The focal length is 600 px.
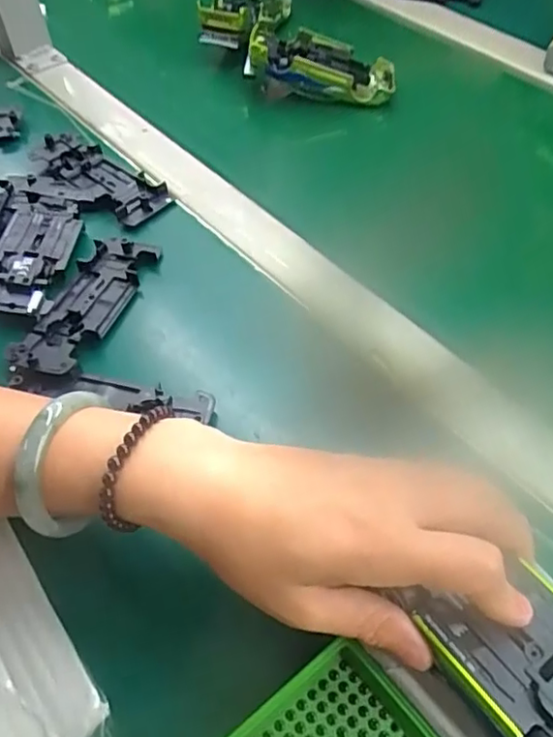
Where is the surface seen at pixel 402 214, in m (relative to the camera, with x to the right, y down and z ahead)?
(0.146, -0.178, 0.696)

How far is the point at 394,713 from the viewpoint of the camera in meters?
0.241

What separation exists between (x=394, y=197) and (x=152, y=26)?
24.84 inches

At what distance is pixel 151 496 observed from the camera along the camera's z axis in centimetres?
23.0

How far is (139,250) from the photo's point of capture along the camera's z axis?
413 mm

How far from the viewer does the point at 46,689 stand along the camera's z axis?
10.21 inches

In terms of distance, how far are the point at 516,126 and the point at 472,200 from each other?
3.51 inches

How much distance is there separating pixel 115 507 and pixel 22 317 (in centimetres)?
19.1

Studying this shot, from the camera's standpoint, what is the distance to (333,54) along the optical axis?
0.532 metres

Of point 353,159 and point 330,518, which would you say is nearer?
point 330,518

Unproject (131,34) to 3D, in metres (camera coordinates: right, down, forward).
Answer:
(-0.254, -0.584, 1.064)

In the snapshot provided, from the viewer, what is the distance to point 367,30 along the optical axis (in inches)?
25.15

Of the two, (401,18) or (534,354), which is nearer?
(401,18)

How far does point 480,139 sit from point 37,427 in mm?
568

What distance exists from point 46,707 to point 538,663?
205mm

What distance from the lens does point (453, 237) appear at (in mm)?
720

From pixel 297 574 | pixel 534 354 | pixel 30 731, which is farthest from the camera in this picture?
pixel 534 354

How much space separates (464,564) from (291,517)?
63 millimetres

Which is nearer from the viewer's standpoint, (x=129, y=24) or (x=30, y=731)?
(x=30, y=731)

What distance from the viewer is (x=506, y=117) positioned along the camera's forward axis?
0.620 m

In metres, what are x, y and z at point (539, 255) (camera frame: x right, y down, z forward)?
(0.317, -0.135, 0.722)

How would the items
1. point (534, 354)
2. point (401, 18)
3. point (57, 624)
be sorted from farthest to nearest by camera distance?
point (534, 354), point (401, 18), point (57, 624)

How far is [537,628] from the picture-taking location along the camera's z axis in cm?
22.2
